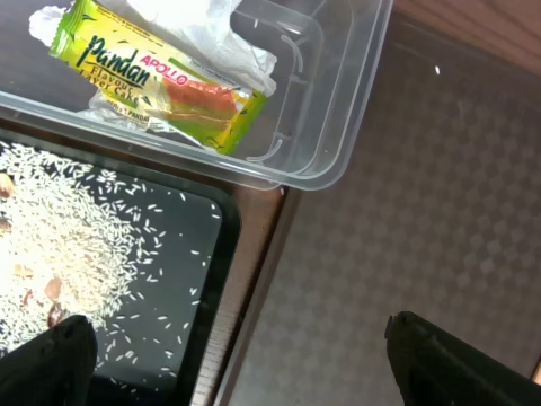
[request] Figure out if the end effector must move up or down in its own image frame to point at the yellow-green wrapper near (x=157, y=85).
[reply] up
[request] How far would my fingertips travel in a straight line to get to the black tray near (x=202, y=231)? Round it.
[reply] roughly 0.20 meters
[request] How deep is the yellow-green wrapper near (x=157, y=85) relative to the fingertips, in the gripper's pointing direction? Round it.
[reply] roughly 0.19 meters
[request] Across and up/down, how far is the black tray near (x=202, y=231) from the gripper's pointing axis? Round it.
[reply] 0.03 meters left / 0.07 meters down
